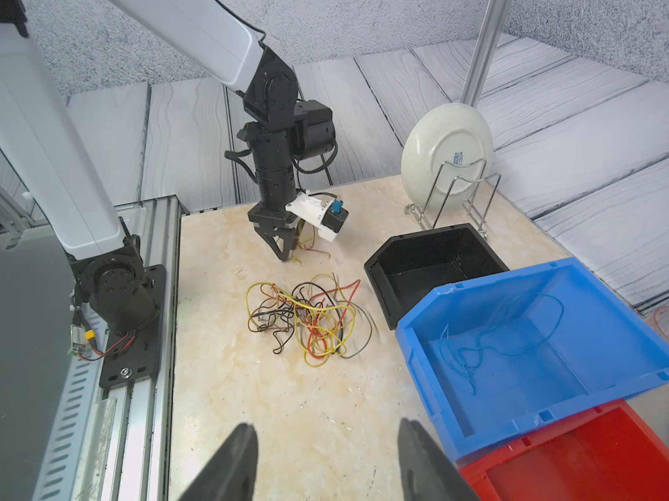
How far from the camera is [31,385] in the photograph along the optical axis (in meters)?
0.356

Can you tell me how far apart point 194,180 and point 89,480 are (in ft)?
1.631

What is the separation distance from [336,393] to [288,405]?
0.063 meters

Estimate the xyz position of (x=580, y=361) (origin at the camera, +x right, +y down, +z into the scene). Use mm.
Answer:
(317, 134, 361)

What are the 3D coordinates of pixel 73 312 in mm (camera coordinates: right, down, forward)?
(-410, 92, 428)

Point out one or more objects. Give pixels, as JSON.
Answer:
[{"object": "thin blue strand", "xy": [498, 342]}]

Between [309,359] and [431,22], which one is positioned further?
[431,22]

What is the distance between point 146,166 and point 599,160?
2.690 ft

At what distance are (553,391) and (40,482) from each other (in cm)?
61.5

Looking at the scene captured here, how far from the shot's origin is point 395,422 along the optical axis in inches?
13.20

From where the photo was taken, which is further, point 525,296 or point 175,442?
point 525,296

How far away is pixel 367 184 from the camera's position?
666 millimetres

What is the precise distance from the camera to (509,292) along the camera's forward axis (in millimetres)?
361

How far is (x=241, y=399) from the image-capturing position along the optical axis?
1.155 feet

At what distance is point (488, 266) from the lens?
426 mm

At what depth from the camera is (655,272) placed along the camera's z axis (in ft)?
1.411

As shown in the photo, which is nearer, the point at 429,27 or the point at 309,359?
the point at 309,359

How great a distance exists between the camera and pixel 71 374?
1.202ft
